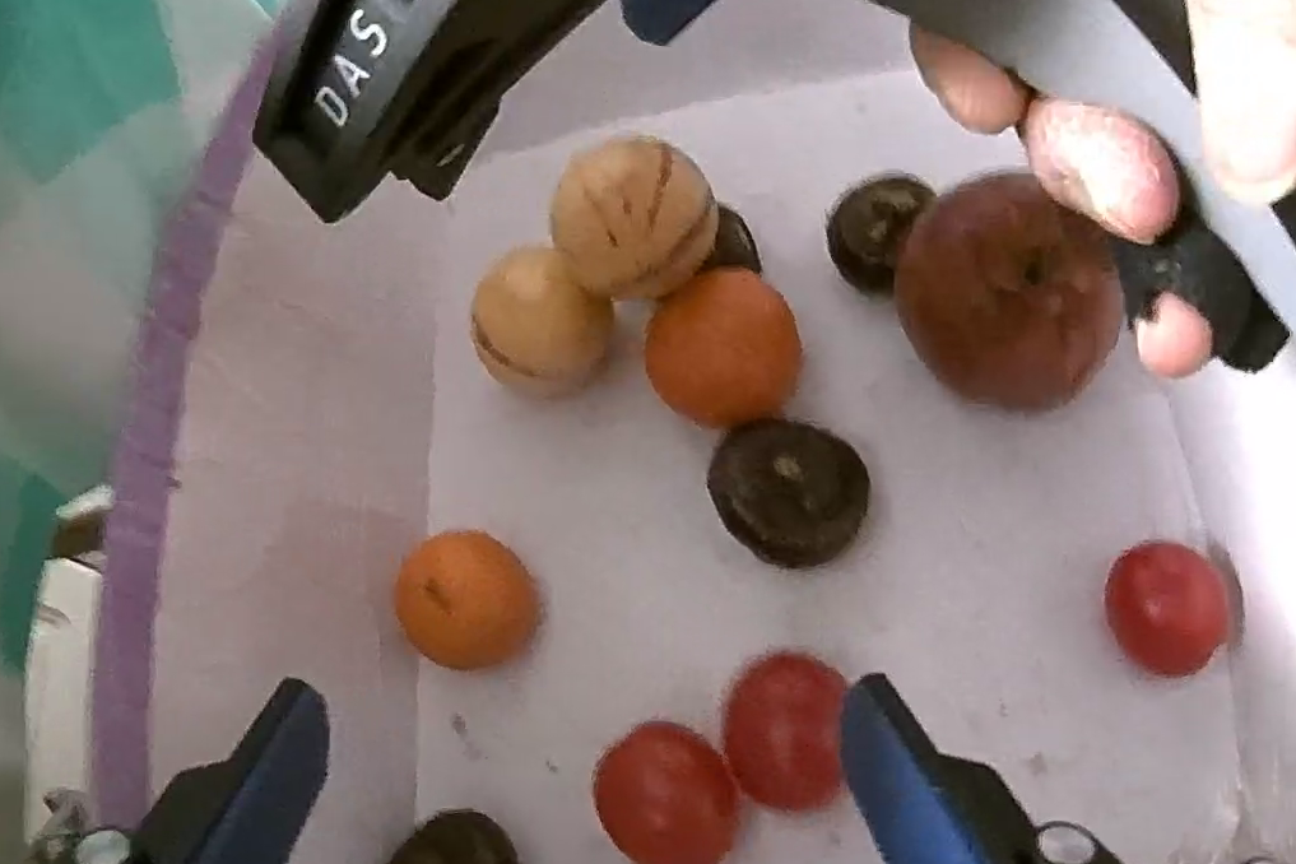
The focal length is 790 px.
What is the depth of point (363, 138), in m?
0.087
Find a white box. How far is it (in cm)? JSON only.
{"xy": [286, 440], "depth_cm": 19.3}
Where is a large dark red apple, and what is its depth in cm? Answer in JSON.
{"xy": [1008, 293], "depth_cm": 15.5}
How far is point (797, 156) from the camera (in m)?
0.247
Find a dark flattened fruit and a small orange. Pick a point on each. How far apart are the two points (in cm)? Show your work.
Dark flattened fruit: pixel (789, 475), depth: about 18.3 cm
Small orange: pixel (464, 599), depth: about 20.4 cm
Difference across the image: about 8.6 cm
Depth difference = 20.4 - 18.3 = 2.1 cm
Distance = sqrt(difference across the image^2 + depth difference^2) = sqrt(8.6^2 + 2.1^2) = 8.9 cm
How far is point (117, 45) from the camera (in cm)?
14.5
